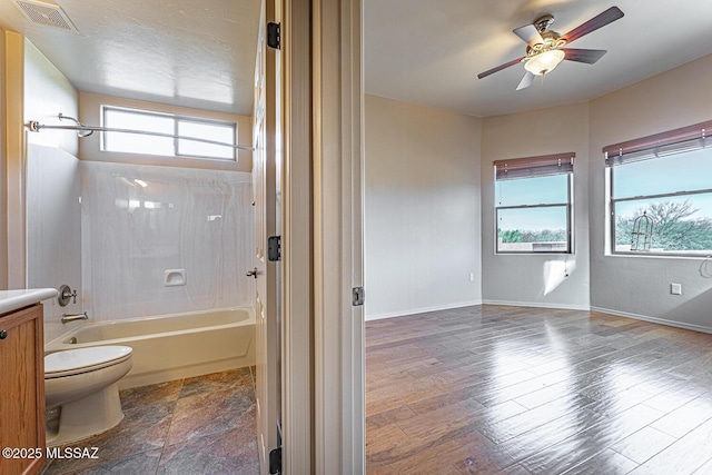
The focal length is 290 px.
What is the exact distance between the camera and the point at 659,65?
3.12 metres

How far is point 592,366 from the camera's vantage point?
2.35 m

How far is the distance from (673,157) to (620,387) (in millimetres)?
2926

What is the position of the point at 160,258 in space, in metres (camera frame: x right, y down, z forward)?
(-1.92, 0.21, 2.86)

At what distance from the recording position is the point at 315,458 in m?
0.91

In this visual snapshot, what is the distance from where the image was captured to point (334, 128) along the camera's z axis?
2.90ft

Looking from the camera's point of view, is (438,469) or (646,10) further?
(646,10)

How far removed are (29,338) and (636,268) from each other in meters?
5.34

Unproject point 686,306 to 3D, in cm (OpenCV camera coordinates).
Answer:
(364, 76, 319)

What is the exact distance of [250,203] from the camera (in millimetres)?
3174

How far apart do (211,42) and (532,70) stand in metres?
2.68

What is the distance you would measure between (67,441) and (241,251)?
187 cm

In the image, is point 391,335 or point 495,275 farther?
point 495,275

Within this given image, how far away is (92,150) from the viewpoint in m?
2.66

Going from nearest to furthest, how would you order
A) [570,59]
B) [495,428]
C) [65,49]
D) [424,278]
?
[495,428]
[65,49]
[570,59]
[424,278]

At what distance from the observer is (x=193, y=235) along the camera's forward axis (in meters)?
2.98

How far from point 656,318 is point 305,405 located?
4.48 metres

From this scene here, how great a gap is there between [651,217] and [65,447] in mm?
5632

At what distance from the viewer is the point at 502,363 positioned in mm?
2422

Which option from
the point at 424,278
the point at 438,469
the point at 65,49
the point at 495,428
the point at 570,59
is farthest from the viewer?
the point at 424,278

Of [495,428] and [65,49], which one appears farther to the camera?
[65,49]

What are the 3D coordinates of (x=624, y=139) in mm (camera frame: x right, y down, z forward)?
(3354, -1222, 3627)

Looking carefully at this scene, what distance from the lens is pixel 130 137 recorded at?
2.81 m
